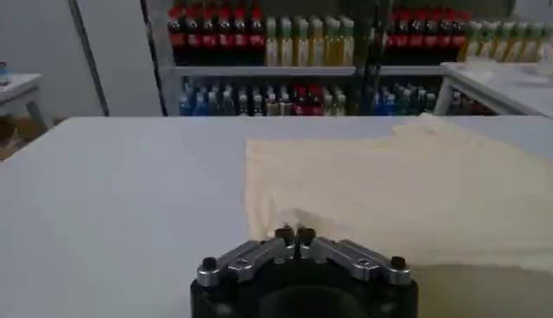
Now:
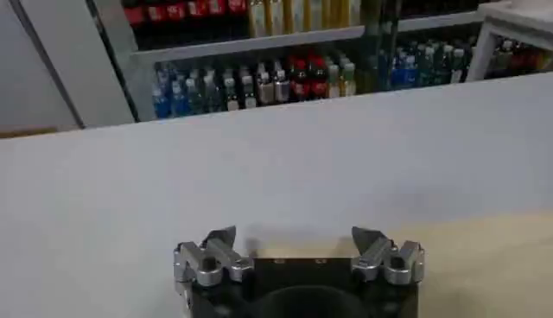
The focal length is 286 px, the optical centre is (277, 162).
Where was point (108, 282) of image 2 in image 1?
[188, 183]
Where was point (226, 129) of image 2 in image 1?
[245, 126]
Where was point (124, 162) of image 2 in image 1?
[186, 136]
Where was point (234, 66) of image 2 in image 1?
[248, 86]
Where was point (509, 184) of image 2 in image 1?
[389, 167]
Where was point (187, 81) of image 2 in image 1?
[210, 93]
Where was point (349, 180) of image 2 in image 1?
[310, 157]
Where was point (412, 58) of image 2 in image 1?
[393, 96]
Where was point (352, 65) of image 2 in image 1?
[344, 96]
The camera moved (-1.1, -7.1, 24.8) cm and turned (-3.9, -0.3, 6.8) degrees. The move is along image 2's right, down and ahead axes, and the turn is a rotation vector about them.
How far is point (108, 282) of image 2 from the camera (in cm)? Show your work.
In image 1: (188, 183)
Lens distortion: small
Corrected for the turn = (188, 183) rotated by (3.9, 0.3, -6.8) degrees = (192, 174)
Disparity in y = 174 − 282 = -108 px
Pixels from centre = 174 − 162 = 12 px
Depth = (focal length × move down − pixels from centre × move ahead) / disparity = (286 × (-7.1) − 12 × 24.8) / (-108) = (-2030.6 − 297.6) / (-108) = -2328.2 / (-108) = 21.6 cm
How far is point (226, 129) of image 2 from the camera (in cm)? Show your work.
In image 1: (245, 126)
Lens distortion: small
Corrected for the turn = (245, 126) rotated by (3.9, 0.3, -6.8) degrees = (241, 110)
Disparity in y = 110 − 129 = -19 px
Pixels from centre = 110 − 162 = -52 px
Depth = (focal length × move down − pixels from centre × move ahead) / disparity = (286 × (-7.1) − (-52) × 24.8) / (-19) = (-2030.6 − (-1289.6)) / (-19) = -741 / (-19) = 39.0 cm
